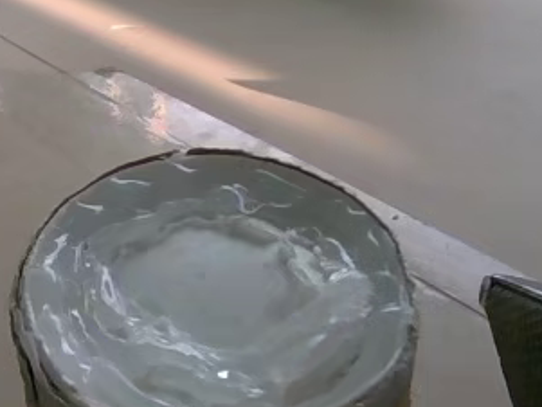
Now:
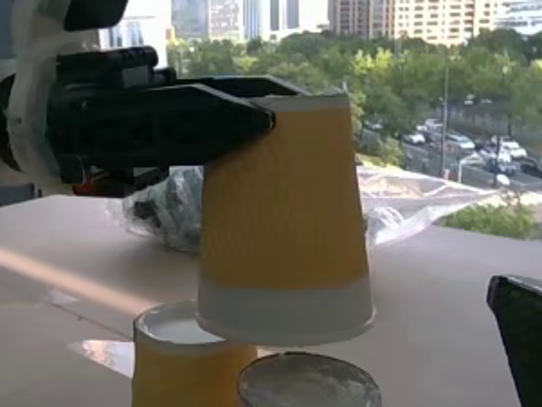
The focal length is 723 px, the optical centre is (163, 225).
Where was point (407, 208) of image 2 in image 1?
out of view
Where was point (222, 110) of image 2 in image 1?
out of view
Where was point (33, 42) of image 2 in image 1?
out of view
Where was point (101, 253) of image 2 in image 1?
out of view
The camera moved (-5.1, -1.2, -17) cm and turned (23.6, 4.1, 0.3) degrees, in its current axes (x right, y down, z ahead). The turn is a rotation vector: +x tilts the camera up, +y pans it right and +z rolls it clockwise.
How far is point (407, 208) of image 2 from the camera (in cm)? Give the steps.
Same point in image 1: out of view, so can't triangulate
Depth by eye ≈ 61.1 cm
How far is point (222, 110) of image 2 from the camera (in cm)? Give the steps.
Same point in image 1: out of view, so can't triangulate
Depth by eye ≈ 24.7 cm
